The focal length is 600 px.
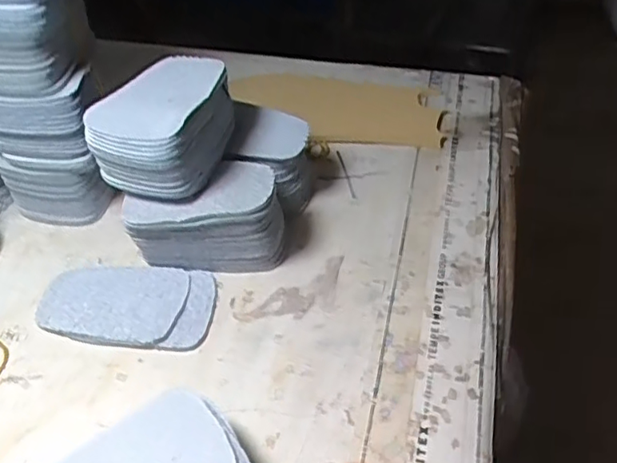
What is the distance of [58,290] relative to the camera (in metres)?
0.424

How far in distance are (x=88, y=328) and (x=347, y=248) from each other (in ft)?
0.614

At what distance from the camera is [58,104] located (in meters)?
0.419

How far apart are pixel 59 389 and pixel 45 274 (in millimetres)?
103

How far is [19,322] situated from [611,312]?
1221 mm

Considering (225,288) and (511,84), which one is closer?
(225,288)

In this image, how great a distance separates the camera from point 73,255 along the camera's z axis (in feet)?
1.505

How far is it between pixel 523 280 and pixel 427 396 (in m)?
0.916

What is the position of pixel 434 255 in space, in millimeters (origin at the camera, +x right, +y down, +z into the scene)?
(91, 18, 435)

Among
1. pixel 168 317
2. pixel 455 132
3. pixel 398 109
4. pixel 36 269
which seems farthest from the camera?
pixel 398 109

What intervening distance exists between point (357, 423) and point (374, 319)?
0.075m

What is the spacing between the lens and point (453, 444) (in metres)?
0.333

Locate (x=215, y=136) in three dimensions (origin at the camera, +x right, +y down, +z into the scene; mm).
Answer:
(-65, -66, 419)

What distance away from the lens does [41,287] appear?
432 mm

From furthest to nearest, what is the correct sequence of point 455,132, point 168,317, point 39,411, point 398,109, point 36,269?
point 398,109
point 455,132
point 36,269
point 168,317
point 39,411

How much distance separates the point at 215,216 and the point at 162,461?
15.7cm

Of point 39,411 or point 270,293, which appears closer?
point 39,411

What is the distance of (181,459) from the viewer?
290 mm

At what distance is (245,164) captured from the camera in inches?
16.89

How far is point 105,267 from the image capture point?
43.8cm

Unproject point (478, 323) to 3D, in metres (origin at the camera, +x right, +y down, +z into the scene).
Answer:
(0.110, 0.060, 0.391)

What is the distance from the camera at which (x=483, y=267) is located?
42.3 centimetres
